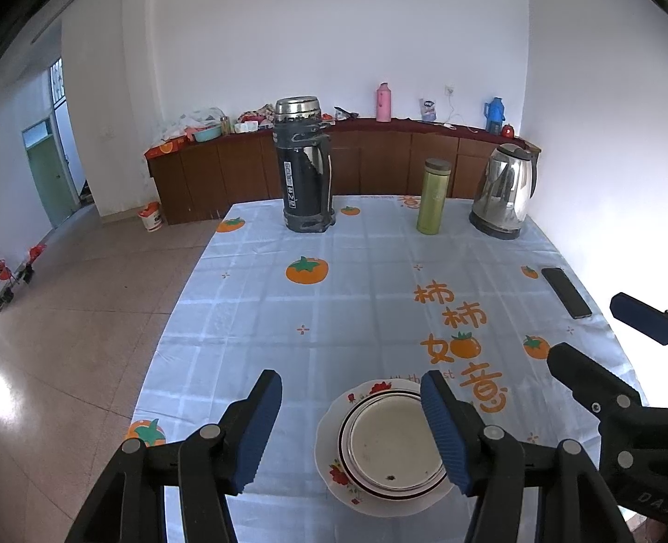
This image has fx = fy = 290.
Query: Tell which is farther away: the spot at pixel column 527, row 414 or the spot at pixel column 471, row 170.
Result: spot at pixel column 471, row 170
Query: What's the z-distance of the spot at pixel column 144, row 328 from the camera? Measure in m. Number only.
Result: 1.57
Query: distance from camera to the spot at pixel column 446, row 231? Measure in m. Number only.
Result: 0.71
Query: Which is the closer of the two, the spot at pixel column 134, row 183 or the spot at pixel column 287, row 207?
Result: spot at pixel column 287, row 207
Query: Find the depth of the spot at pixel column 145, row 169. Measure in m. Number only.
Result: 2.66
